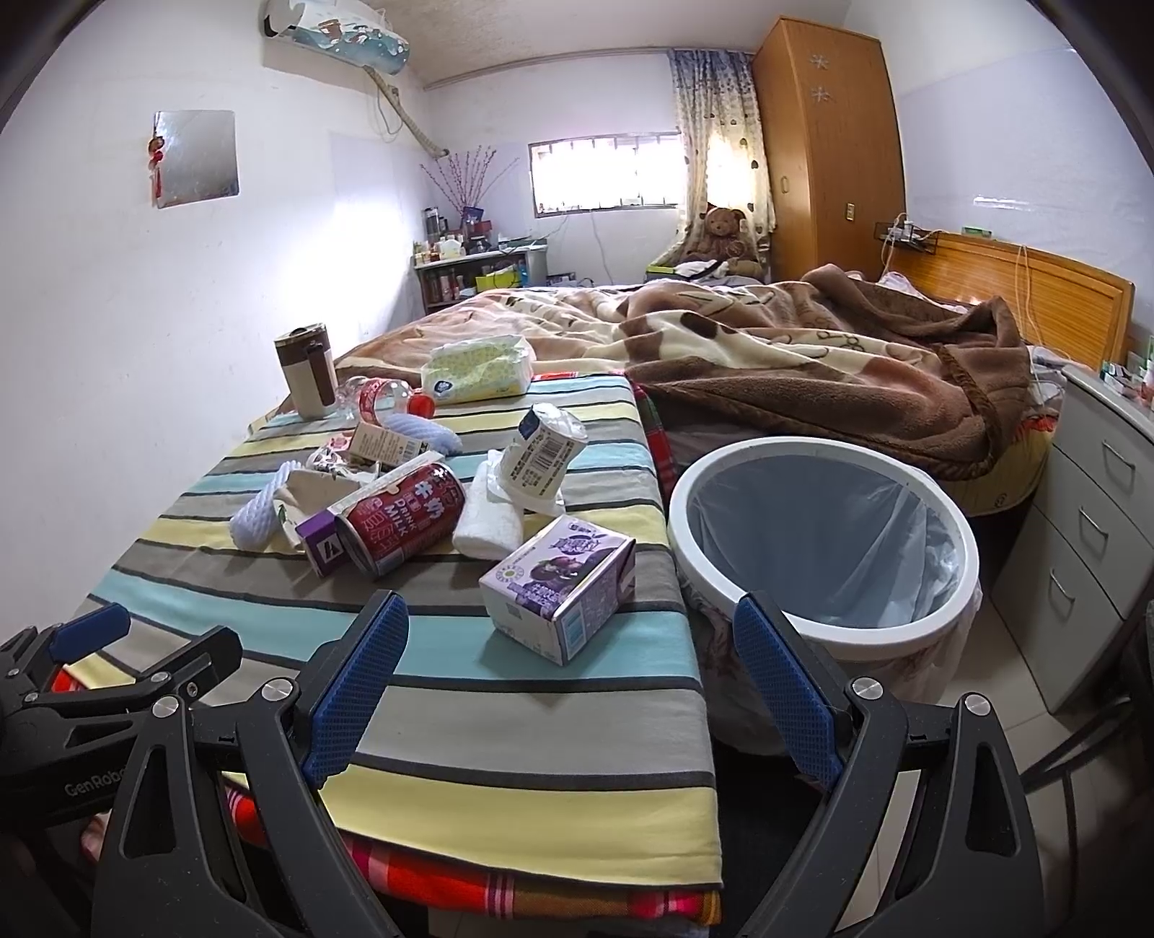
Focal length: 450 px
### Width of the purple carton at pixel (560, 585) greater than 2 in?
yes

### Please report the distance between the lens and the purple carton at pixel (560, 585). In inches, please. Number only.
8.1

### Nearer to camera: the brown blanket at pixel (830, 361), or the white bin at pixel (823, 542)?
white bin

